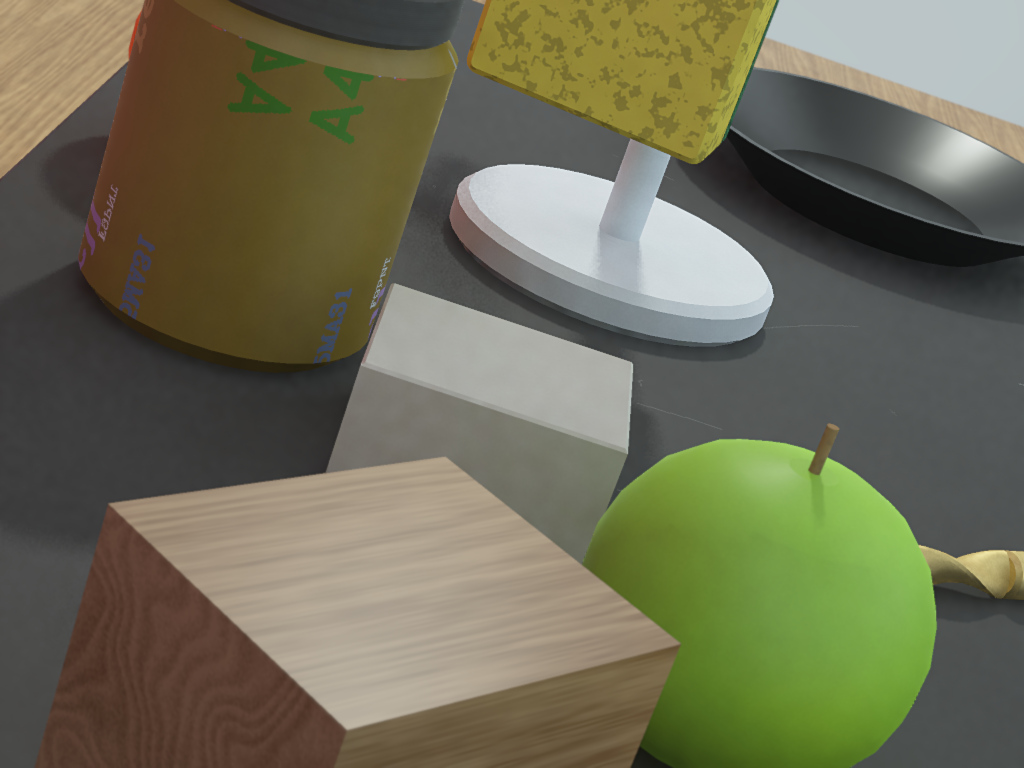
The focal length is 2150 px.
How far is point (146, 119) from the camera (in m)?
0.52
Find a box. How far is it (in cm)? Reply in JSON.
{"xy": [492, 411], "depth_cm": 48.4}
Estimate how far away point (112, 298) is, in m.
0.53
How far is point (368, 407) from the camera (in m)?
0.49
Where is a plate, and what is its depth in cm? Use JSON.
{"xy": [880, 170], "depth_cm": 89.6}
